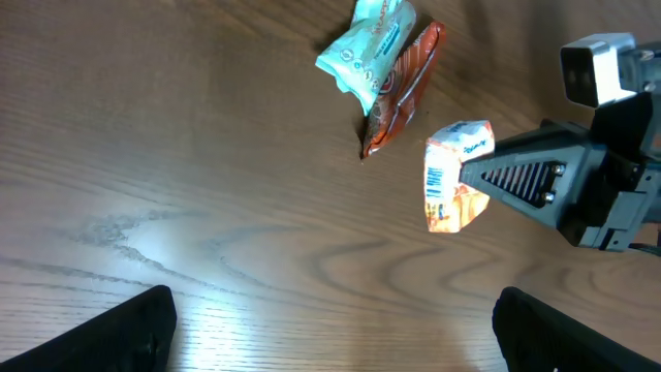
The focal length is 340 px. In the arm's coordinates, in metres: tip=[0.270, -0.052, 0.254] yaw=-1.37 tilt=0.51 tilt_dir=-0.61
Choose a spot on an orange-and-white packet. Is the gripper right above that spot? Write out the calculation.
Orange-and-white packet: pixel (462, 141)
Going straight down, the gripper lands at: (231, 191)
Gap right in the picture ≈ 0.133 m
Gap up in the picture ≈ 0.051 m
Picture right, in the arm's axes = (cos(yaw), sin(yaw)) = (cos(-1.37), sin(-1.37)) = (0.199, -0.980)
Picture up, in the arm's axes = (-sin(yaw), cos(yaw)) = (0.980, 0.199)
Move = gap right * picture right + gap up * picture up = 0.133 * (0.199, -0.980) + 0.051 * (0.980, 0.199) = (0.076, -0.120) m
New position = tip + move = (0.270, -0.052) + (0.076, -0.120) = (0.346, -0.172) m
Distance to move = sqrt(0.076^2 + (-0.120)^2) = 0.142 m
Lined up (within 0.02 m)? 0.142 >= 0.02, so no
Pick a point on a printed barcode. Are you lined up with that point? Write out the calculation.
Printed barcode: pixel (435, 172)
Going straight down, the gripper lands at: (231, 191)
Gap right in the picture ≈ 0.120 m
Gap up in the picture ≈ 0.029 m
Picture right, in the arm's axes = (cos(yaw), sin(yaw)) = (cos(-1.37), sin(-1.37)) = (0.199, -0.980)
Picture up, in the arm's axes = (-sin(yaw), cos(yaw)) = (0.980, 0.199)
Move = gap right * picture right + gap up * picture up = 0.120 * (0.199, -0.980) + 0.029 * (0.980, 0.199) = (0.052, -0.112) m
New position = tip + move = (0.270, -0.052) + (0.052, -0.112) = (0.322, -0.164) m
Distance to move = sqrt(0.052^2 + (-0.112)^2) = 0.123 m
Lined up (within 0.02 m)? 0.123 >= 0.02, so no
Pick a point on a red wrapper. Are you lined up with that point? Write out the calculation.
Red wrapper: pixel (403, 89)
Going straight down, the gripper lands at: (231, 191)
Gap right in the picture ≈ 0.180 m
Gap up in the picture ≈ 0.110 m
Picture right, in the arm's axes = (cos(yaw), sin(yaw)) = (cos(-1.37), sin(-1.37)) = (0.199, -0.980)
Picture up, in the arm's axes = (-sin(yaw), cos(yaw)) = (0.980, 0.199)
Move = gap right * picture right + gap up * picture up = 0.180 * (0.199, -0.980) + 0.110 * (0.980, 0.199) = (0.144, -0.155) m
New position = tip + move = (0.270, -0.052) + (0.144, -0.155) = (0.414, -0.207) m
Distance to move = sqrt(0.144^2 + (-0.155)^2) = 0.212 m
Lined up (within 0.02 m)? 0.212 >= 0.02, so no
